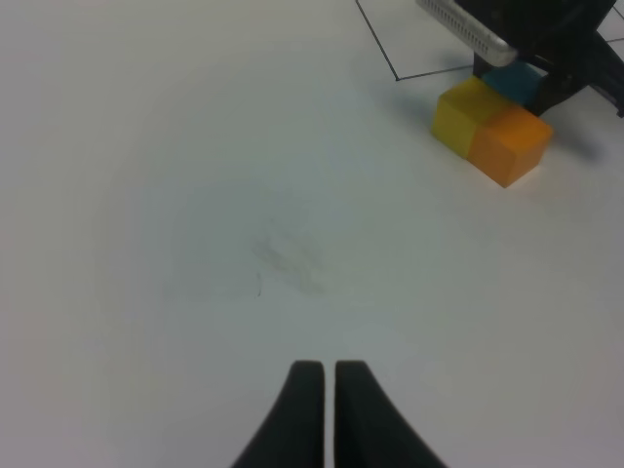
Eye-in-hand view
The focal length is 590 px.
- Say how far pixel (85, 160) is from the blue cube at (516, 82).
- Around 0.313 meters.
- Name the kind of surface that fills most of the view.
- A smooth, pale, whitish flat surface
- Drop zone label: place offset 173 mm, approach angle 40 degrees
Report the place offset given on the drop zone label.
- The place offset is 173 mm.
- Say the depth of pixel (133, 436).
- Around 0.320 meters.
- distance from camera to the blue cube at (516, 82)?
- Around 0.412 meters.
- Less than 0.2 meters from the camera: is that where pixel (608, 146) is?
- No.
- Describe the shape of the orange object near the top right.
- The orange object is shaped like a cube.
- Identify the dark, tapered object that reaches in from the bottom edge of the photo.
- It is part of the gripper that the camera is mounted on.
